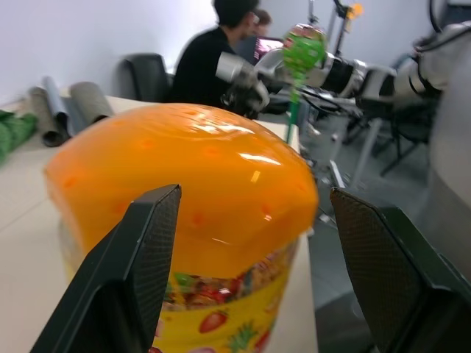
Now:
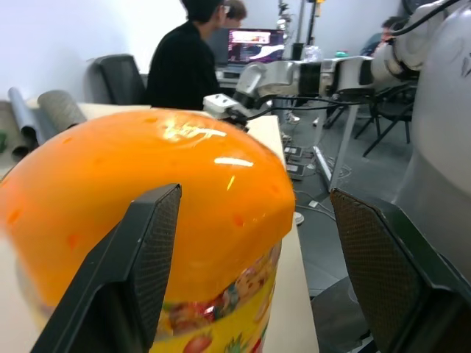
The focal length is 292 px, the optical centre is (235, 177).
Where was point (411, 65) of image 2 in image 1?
[435, 84]
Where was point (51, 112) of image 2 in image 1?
[81, 103]
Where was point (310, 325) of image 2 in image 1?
[311, 330]
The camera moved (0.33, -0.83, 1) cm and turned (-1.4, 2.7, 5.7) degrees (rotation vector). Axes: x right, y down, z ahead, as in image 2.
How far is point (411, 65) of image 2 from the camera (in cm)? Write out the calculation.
Match in image 1: (435, 84)
Lens distortion: small
With the camera's turn undone = (435, 84) rotated by (1.4, -2.7, -5.7) degrees = (407, 61)
Parallax in x = 407 − 411 = -4 px, too small to triangulate
Depth by eye ≈ 38.1 cm
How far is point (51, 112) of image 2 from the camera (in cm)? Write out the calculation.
Match in image 1: (81, 103)
Lens distortion: small
With the camera's turn undone = (81, 103) rotated by (1.4, -2.7, -5.7) degrees = (55, 110)
Parallax in x = 55 − 51 = 4 px, too small to triangulate
Depth by eye ≈ 68.9 cm
